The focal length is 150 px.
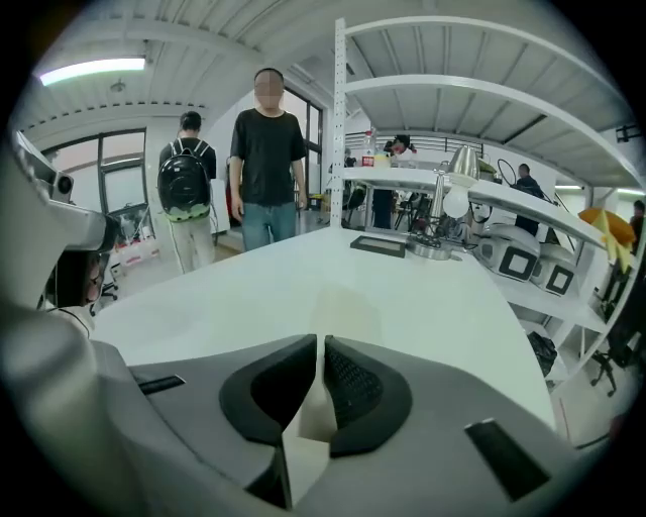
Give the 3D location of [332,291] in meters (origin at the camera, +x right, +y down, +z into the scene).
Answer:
(0.013, 0.051, 0.237)

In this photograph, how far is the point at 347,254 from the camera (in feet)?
1.24

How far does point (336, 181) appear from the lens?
0.64 meters

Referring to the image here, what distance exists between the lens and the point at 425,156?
138.84 inches

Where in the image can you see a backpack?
[186, 186]

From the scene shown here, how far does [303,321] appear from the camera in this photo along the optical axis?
178 mm

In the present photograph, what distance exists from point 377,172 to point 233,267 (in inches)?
23.25

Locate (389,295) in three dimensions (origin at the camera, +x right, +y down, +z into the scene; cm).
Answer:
(10.2, 5.7, 22.7)

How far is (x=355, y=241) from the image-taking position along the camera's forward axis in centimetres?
43.5

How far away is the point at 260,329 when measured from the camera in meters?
0.16

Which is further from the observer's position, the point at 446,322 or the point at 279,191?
the point at 279,191

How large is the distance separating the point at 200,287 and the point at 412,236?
22.33 inches

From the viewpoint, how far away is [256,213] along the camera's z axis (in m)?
0.96

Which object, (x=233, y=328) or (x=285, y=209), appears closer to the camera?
(x=233, y=328)

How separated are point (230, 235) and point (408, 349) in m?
3.02

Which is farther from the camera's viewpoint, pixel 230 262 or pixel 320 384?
pixel 230 262

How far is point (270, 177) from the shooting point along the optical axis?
90.3 cm

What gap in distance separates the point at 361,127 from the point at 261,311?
722.1 cm
